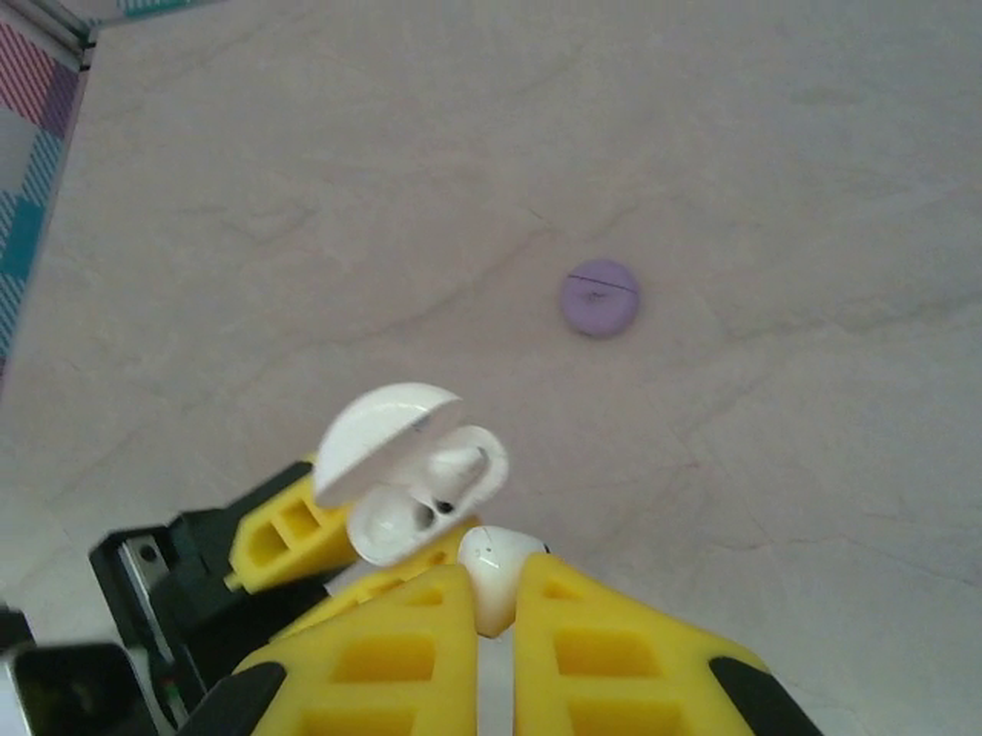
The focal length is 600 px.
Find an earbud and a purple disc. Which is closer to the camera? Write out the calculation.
Earbud: pixel (499, 560), depth ≈ 9.0 cm
Purple disc: pixel (599, 298), depth ≈ 37.8 cm
Comparison: 9.0 < 37.8
Closer to the camera: earbud
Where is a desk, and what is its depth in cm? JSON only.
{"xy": [798, 138], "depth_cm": 38.0}
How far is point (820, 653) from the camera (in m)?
0.32
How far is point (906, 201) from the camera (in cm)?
35.2
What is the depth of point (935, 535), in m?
0.31
